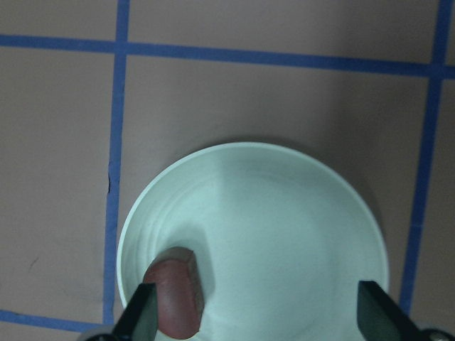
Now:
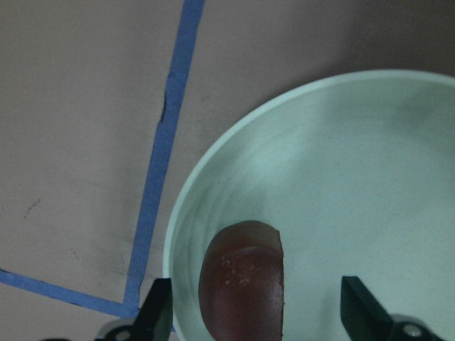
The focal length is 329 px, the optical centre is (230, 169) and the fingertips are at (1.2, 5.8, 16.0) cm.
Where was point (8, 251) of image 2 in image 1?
[19, 298]
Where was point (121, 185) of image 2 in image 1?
[89, 238]
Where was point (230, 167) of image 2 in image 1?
[154, 213]
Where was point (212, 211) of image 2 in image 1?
[149, 244]
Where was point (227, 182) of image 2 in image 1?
[155, 224]
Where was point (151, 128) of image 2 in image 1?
[103, 198]
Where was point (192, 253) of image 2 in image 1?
[139, 275]
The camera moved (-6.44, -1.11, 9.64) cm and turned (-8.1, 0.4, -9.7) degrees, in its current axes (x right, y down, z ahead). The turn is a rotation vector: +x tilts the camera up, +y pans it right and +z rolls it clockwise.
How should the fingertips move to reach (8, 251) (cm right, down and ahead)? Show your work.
In image 1: (19, 298)
Lens distortion: small
With the camera's turn undone = (19, 298) rotated by (8.1, -0.4, 9.7) degrees = (9, 212)
Disparity in y = 212 − 251 = -39 px
Pixels from centre = 212 − 169 = 43 px
Depth = (focal length × move down − pixels from centre × move ahead) ÷ disparity = (329 × (-1.11) − 43 × 9.64) ÷ (-39) = (-365.19 − 414.52) ÷ (-39) = -779.71 ÷ (-39) = 20.0 cm
Right of the camera = (x − centre x) × depth ÷ focal length = (8 − 230) × 20.0 ÷ 329 = -13.5 cm
Down from the camera = (y − centre y) × depth ÷ focal length = (251 − 169) × 20.0 ÷ 329 = 5.0 cm
Offset = (right, down, depth) − fingertips = (-13.5, 5.0, 20.0) − (1.2, 5.8, 16.0) = (-14.7, -0.8, 4.0) cm
If I closed now, would that point be between the fingertips? no
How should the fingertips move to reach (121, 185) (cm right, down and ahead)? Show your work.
In image 1: (89, 238)
Lens distortion: small
With the camera's turn undone = (89, 238) rotated by (8.1, -0.4, 9.7) degrees = (83, 166)
Disparity in x = 83 − 121 = -38 px
Pixels from centre = 83 − 230 = -147 px
Depth = (focal length × move right − pixels from centre × move ahead) ÷ disparity = (329 × (-6.44) − (-147) × 9.64) ÷ (-38) = (-2118.76 − (-1417.08)) ÷ (-38) = -701.68 ÷ (-38) = 18.5 cm
Right of the camera = (x − centre x) × depth ÷ focal length = (121 − 230) × 18.5 ÷ 329 = -6.1 cm
Down from the camera = (y − centre y) × depth ÷ focal length = (185 − 169) × 18.5 ÷ 329 = 0.9 cm
Offset = (right, down, depth) − fingertips = (-6.1, 0.9, 18.5) − (1.2, 5.8, 16.0) = (-7.3, -4.9, 2.5) cm
If I closed now, would that point be between the fingertips? no
